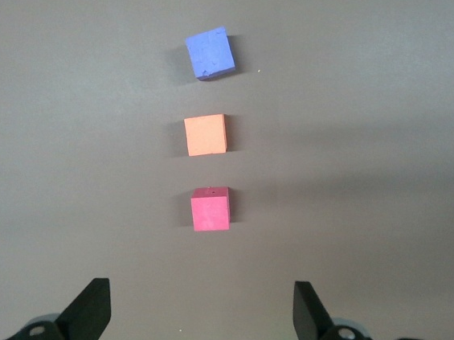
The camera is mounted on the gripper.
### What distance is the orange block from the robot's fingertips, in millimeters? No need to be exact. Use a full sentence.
Right now, the orange block is 349 mm from the gripper tips.

